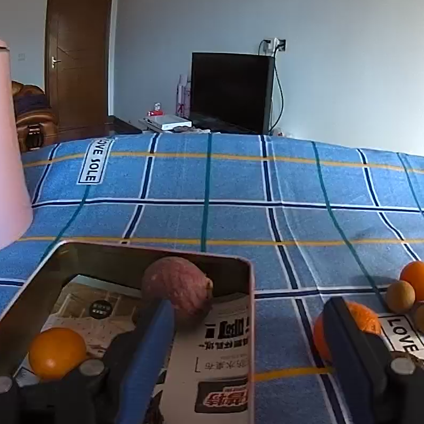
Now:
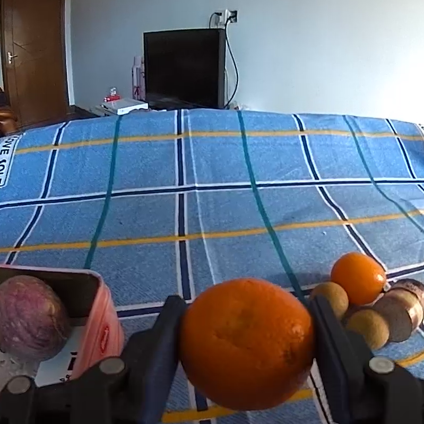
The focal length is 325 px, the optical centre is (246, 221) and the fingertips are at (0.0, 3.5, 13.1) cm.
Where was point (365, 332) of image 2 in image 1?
out of view
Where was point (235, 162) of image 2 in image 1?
[312, 186]
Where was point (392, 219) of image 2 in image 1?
out of view
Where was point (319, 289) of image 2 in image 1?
[393, 286]
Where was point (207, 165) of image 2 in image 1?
[290, 186]
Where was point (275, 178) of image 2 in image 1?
[345, 202]
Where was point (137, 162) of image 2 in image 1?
[230, 177]
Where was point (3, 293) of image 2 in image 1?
[165, 268]
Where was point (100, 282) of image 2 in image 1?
[250, 265]
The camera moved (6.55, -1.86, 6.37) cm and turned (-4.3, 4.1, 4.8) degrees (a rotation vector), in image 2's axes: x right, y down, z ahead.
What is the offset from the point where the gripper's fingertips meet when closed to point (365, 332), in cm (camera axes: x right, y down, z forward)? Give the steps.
Match in image 1: out of view, so can't triangulate
Depth ~ 17.3 cm
Right of the camera ~ 6.9 cm
Down from the camera ~ 6.5 cm
From the fingertips = (right, down, depth) - fingertips = (6.9, 6.5, 17.3) - (0.0, 3.5, 13.1) = (6.9, 3.0, 4.2) cm
Would closing now pinch that exact spot? no
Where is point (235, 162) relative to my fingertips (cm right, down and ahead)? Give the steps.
Match in image 1: (312, 186)
Lens distortion: small
With the camera's turn undone = (312, 186) rotated by (4.3, -4.1, -4.8) degrees = (285, 157)
Shift in x = 285 - 235 = 50 px
Pixels from centre = 285 - 246 = 39 px
Depth = (focal length * move right - pixels from centre * move ahead) / shift = (325 * 6.55 - 39 * 6.37) / 50 = (2128.75 - 248.43) / 50 = 1880.32 / 50 = 37.6 cm
Right of the camera = (x - centre x) * depth / focal length = (235 - 246) * 37.6 / 325 = -1.3 cm
Down from the camera = (y - centre y) * depth / focal length = (162 - 221) * 37.6 / 325 = -6.8 cm
From the fingertips = (right, down, depth) - fingertips = (-1.3, -6.8, 37.6) - (0.0, 3.5, 13.1) = (-1.3, -10.3, 24.5) cm
Would closing now pinch that exact spot? no
